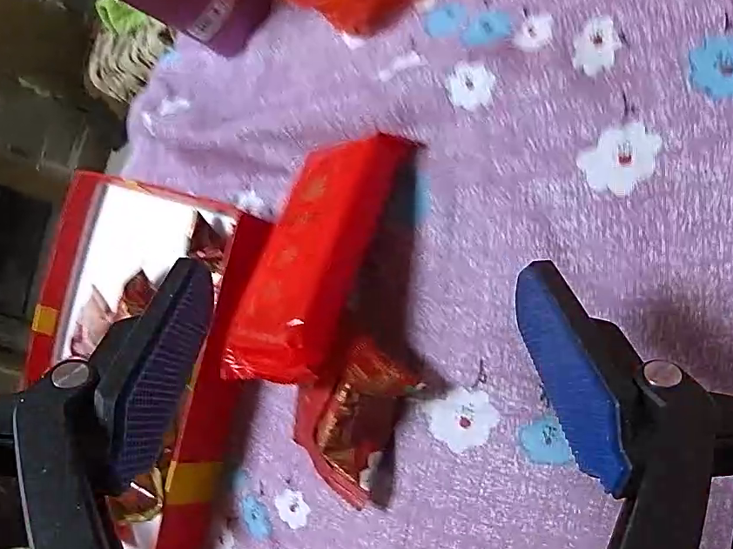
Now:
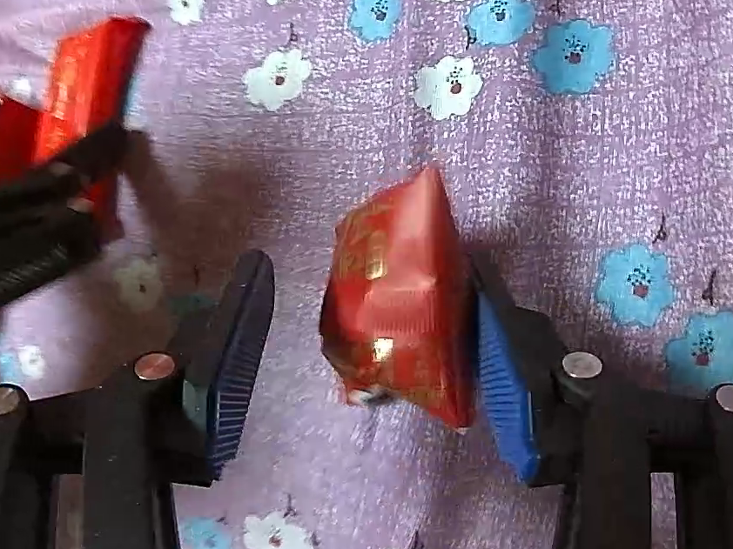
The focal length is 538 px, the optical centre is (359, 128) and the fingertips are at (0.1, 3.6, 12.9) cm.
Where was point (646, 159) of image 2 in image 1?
out of view
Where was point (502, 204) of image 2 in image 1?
out of view
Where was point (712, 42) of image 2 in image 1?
out of view
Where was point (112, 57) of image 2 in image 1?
[386, 162]
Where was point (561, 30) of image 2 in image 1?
out of view
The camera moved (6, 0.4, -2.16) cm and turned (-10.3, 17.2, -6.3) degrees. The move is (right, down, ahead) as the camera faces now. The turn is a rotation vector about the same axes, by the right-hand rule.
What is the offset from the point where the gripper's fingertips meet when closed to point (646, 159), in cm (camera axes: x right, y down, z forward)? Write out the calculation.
Same point in image 1: out of view, so can't triangulate
Depth by eye ~ 12.4 cm
Right of the camera ~ 7.4 cm
Down from the camera ~ 0.8 cm
From the fingertips = (right, down, depth) - fingertips = (7.4, 0.8, 12.4) - (0.1, 3.6, 12.9) = (7.3, -2.8, -0.5) cm
Is that point where the fingertips would close? no
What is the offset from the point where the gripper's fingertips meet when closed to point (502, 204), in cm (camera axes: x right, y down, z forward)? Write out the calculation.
Same point in image 1: out of view, so can't triangulate
Depth by eye ~ 13.5 cm
Right of the camera = (x - centre x) * depth / focal length = (502 - 359) * 13.5 / 538 = 3.6 cm
Down from the camera = (y - centre y) * depth / focal length = (204 - 128) * 13.5 / 538 = 1.9 cm
From the fingertips = (right, down, depth) - fingertips = (3.6, 1.9, 13.5) - (0.1, 3.6, 12.9) = (3.5, -1.7, 0.6) cm
Is that point where the fingertips would close? maybe
